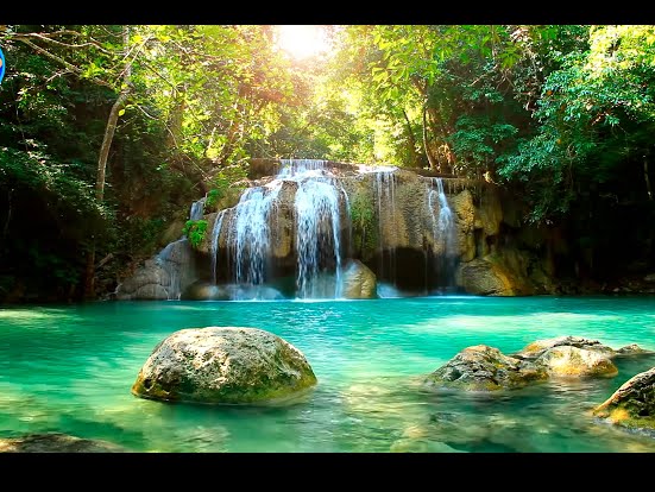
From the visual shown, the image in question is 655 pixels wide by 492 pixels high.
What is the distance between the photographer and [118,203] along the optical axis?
56.7ft

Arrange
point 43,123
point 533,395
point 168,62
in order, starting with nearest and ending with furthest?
point 533,395, point 168,62, point 43,123

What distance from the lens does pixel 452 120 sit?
76.9ft

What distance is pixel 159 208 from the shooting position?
18.0m

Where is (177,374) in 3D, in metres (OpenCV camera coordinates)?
(-1.22, 1.05, 4.66)

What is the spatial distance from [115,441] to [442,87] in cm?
1973

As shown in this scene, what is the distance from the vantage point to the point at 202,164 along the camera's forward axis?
19589 mm

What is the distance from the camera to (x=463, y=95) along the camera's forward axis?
68.5 ft

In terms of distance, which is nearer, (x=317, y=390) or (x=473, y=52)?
(x=317, y=390)

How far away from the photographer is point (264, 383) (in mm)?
4660

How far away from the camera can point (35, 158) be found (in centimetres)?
1317

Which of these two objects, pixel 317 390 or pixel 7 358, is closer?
pixel 317 390

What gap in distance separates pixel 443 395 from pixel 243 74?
14.8ft

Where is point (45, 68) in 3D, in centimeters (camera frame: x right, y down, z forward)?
(-657, -415, 1323)

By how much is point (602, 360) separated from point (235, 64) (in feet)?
17.2

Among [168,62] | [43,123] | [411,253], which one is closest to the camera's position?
[168,62]

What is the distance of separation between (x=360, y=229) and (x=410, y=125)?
9.59 meters

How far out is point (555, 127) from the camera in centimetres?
1678

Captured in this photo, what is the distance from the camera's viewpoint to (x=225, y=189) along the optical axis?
16649mm

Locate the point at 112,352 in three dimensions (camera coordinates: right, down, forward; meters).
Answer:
(-2.67, 1.32, 7.11)

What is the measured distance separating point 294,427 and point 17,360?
4.20m

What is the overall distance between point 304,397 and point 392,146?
2318 centimetres
